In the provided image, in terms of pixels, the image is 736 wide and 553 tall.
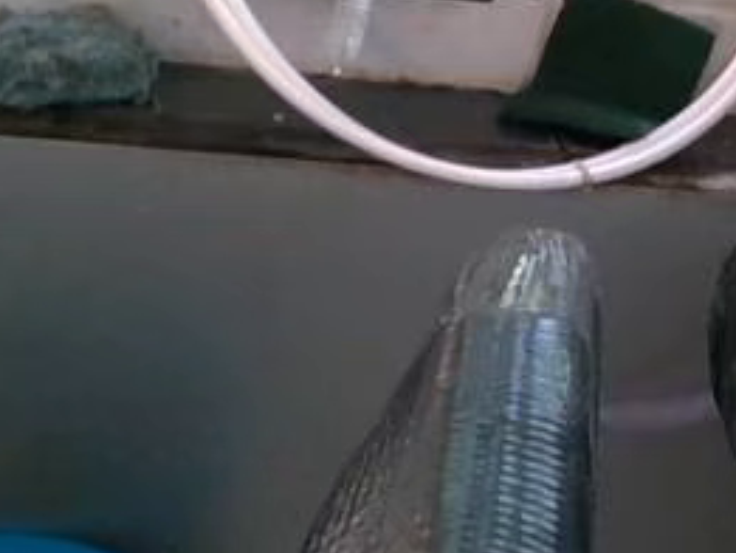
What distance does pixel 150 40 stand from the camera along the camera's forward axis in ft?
1.448

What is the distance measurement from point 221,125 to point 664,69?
0.569ft

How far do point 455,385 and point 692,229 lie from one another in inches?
14.36

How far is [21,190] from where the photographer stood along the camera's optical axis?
41.0 centimetres

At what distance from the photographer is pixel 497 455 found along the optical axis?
2.63 inches

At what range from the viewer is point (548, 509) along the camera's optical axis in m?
0.065

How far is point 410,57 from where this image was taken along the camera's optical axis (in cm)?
45.2

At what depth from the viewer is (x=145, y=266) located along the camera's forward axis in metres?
0.423

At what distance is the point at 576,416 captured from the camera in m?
0.072

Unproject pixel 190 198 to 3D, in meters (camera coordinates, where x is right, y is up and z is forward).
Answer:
(-0.060, 0.028, 0.411)

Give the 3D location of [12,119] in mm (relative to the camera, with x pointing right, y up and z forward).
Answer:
(-118, 54, 405)

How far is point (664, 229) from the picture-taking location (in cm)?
41.6

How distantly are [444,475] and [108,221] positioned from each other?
1.189ft

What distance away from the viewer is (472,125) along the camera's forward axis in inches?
16.96

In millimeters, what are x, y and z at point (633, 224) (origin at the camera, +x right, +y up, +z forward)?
(100, 19, 415)

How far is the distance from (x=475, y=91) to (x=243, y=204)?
108 mm

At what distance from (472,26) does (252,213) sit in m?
0.115
